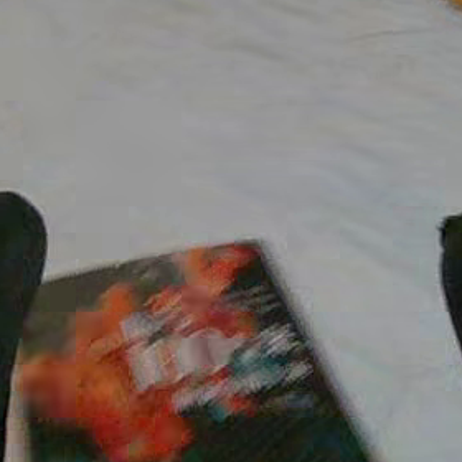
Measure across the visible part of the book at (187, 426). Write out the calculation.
Actual span ≈ 13.6 cm
Edges: (30, 447), (341, 406)
Span in the image = √((341 - 30)² + (447 - 406)²) = 314 px
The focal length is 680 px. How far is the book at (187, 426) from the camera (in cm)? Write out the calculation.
Depth = focal length · actual span / span in the image = 680 · 13.6 / 314 = 29.5 cm
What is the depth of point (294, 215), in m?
0.439
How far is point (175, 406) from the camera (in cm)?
29.8
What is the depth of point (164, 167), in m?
0.474
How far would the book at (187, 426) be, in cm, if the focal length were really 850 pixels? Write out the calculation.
Depth = focal length · actual span / span in the image = 850 · 13.6 / 314 = 36.8 cm
